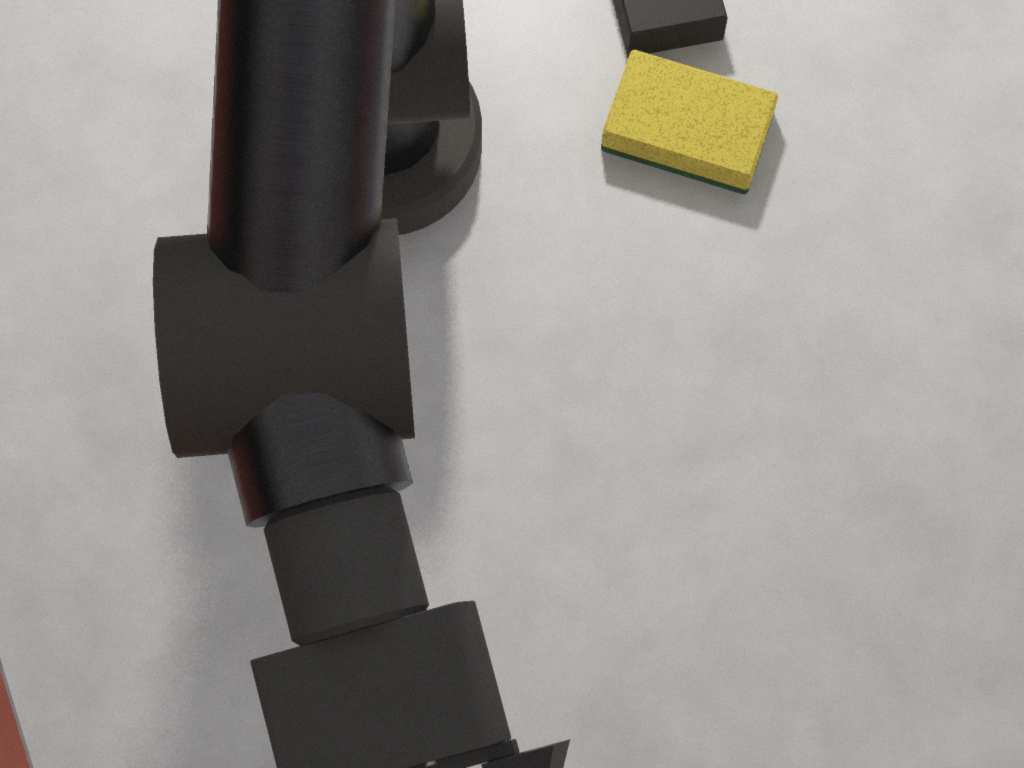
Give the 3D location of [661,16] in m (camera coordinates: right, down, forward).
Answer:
(0.088, -0.216, 1.387)

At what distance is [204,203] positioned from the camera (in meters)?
1.373

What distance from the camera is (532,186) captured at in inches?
54.33

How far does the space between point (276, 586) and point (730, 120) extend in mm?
376

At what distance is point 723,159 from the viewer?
4.464ft

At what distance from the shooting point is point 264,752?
4.140 feet

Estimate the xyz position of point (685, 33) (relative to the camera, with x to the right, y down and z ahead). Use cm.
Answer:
(10.3, -20.8, 139.5)

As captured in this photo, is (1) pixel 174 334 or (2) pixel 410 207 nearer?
(1) pixel 174 334

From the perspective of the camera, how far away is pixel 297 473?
0.915 metres

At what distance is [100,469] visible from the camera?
1316 mm

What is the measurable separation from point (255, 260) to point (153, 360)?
0.440 meters

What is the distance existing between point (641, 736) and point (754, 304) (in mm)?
261

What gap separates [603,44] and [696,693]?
1.308ft

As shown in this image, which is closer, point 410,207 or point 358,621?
point 358,621

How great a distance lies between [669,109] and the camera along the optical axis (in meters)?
1.371

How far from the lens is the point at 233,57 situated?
2.951 ft

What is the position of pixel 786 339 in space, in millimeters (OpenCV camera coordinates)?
(157, -25, 1349)

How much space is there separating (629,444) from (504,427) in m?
0.071

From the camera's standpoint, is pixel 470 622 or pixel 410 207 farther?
pixel 410 207

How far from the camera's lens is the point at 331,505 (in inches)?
36.14

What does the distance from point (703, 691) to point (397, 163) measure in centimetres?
34.2
